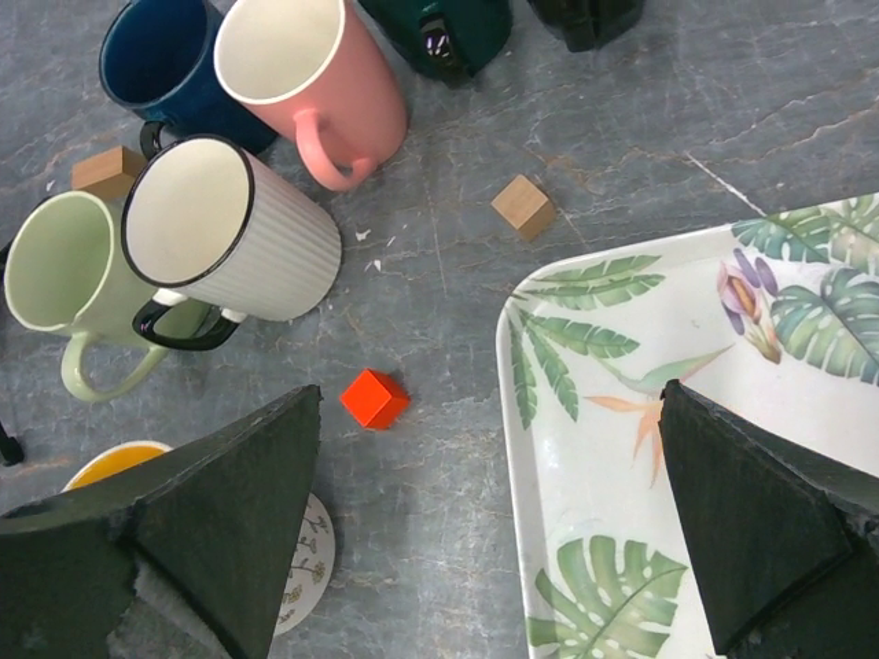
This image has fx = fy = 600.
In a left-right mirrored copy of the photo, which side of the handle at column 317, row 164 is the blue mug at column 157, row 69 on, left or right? Right
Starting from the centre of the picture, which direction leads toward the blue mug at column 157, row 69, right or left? Left
